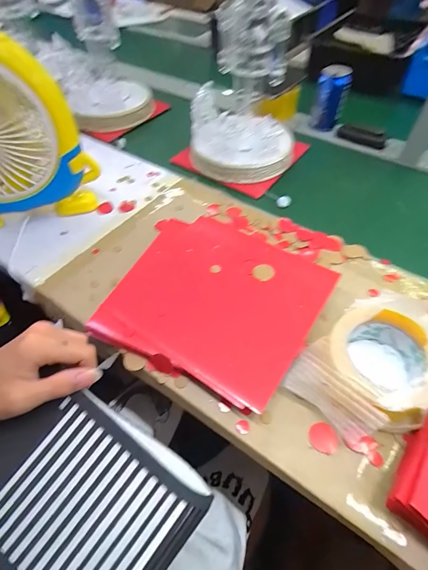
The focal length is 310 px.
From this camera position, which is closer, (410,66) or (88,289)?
(88,289)

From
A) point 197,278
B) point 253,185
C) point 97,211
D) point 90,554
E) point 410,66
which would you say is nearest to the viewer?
point 90,554

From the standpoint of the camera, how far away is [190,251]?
1.538ft

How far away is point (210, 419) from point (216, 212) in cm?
34.1

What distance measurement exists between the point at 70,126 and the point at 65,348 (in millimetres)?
485

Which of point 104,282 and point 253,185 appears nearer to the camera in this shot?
point 104,282

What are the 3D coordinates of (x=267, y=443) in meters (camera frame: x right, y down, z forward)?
(0.056, 0.167, 0.324)

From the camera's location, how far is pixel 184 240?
0.478m

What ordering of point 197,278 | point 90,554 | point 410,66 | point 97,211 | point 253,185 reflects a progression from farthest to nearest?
point 410,66 > point 253,185 > point 97,211 > point 197,278 > point 90,554

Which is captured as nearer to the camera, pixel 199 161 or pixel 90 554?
pixel 90 554

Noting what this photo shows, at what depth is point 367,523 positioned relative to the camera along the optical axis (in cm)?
27.9

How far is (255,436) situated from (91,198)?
479 millimetres

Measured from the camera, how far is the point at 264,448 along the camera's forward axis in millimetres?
321

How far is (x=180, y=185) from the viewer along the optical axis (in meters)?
0.600

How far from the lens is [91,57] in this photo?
34.88 inches

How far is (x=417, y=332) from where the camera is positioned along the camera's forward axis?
0.327 metres

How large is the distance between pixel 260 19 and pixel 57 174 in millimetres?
403

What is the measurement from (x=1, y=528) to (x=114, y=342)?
187 millimetres

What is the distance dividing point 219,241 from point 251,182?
0.197m

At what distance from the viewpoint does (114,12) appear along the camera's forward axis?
4.833 ft

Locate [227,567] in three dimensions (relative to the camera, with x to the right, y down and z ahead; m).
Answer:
(0.017, 0.377, 0.410)

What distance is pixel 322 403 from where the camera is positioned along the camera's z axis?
31.6 centimetres

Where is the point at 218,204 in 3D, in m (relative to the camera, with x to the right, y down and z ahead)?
(0.009, -0.146, 0.556)
